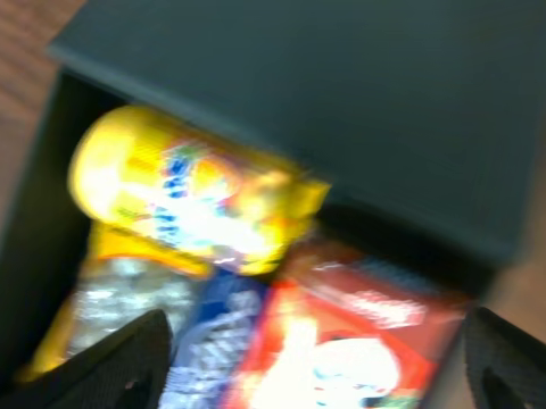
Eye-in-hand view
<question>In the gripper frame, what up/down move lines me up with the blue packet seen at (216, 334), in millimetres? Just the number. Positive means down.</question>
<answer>58</answer>
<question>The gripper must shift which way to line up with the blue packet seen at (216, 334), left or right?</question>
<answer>left</answer>
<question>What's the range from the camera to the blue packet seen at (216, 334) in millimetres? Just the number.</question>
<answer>173</answer>
